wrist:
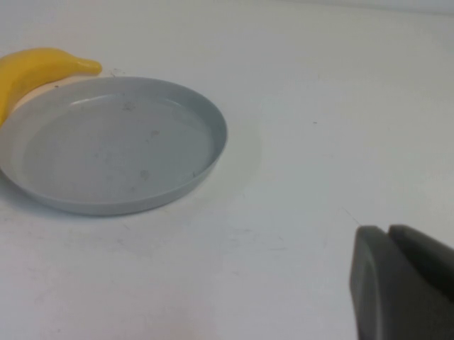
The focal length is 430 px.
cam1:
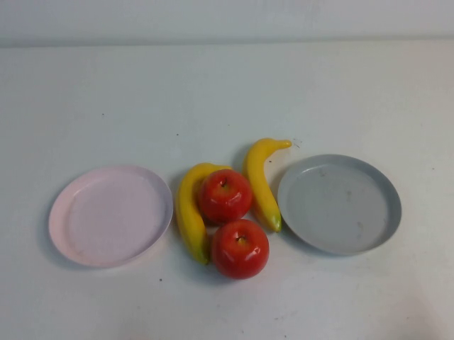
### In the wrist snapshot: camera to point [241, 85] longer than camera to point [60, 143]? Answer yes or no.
Yes.

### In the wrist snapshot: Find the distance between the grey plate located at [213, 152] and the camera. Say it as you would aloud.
Three hundred sixty-one millimetres.

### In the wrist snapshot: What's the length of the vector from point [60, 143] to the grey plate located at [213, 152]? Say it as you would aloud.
One hundred twenty-seven millimetres.

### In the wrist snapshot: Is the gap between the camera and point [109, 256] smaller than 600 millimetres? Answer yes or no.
Yes.

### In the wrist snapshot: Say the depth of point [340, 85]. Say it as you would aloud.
Four hundred seventy-seven millimetres.

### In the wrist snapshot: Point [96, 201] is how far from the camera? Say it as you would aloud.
Three hundred nine millimetres.

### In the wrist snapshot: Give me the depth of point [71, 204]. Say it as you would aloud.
Two hundred ninety millimetres.

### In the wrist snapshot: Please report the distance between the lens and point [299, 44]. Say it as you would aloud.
Five hundred fifty-four millimetres.

